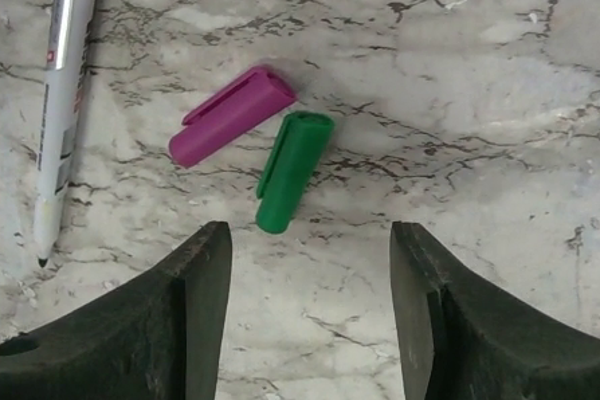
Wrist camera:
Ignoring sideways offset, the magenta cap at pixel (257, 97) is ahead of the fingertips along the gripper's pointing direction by 1.5 inches.
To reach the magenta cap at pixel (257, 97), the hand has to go left.
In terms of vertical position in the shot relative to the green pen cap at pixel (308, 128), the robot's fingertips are further down.
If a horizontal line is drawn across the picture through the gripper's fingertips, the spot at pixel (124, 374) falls below it.
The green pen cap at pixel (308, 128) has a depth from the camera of 6.6 inches.
